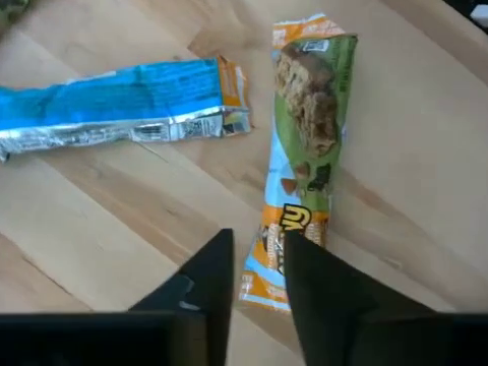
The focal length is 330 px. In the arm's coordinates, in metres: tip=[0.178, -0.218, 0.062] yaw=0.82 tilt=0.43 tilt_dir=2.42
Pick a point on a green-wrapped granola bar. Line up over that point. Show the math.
Green-wrapped granola bar: at (306, 153)
Going straight down, the gripper lands at: (251, 233)
Offset right in the image ≈ 0.025 m
Offset up in the image ≈ 0.037 m
Image right, in the arm's axes = (cos(yaw), sin(yaw)) = (cos(0.82), sin(0.82)) = (0.682, 0.731)
Image up, in the arm's axes = (-sin(yaw), cos(yaw)) = (-0.731, 0.682)
Move = offset right × image right + offset up × image up = 0.025 × (0.682, 0.731) + 0.037 × (-0.731, 0.682) = (-0.010, 0.044) m
Goal = tip + move = (0.178, -0.218) + (-0.010, 0.044) = (0.168, -0.174) m
Distance to move = √((-0.010)² + 0.044²) = 0.045 m
Already lined up (within 0.02 m)? 0.045 ≥ 0.02, so no
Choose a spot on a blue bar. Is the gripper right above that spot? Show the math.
Blue bar: at (105, 106)
Going straight down, the gripper lands at: (251, 233)
Offset right in the image ≈ -0.067 m
Offset up in the image ≈ 0.059 m
Image right, in the arm's axes = (cos(yaw), sin(yaw)) = (cos(0.82), sin(0.82)) = (0.682, 0.731)
Image up, in the arm's axes = (-sin(yaw), cos(yaw)) = (-0.731, 0.682)
Move = offset right × image right + offset up × image up = -0.067 × (0.682, 0.731) + 0.059 × (-0.731, 0.682) = (-0.089, -0.009) m
Goal = tip + move = (0.178, -0.218) + (-0.089, -0.009) = (0.089, -0.227) m
Distance to move = √((-0.089)² + (-0.009)²) = 0.089 m
Lined up (within 0.02 m)? 0.089 ≥ 0.02, so no
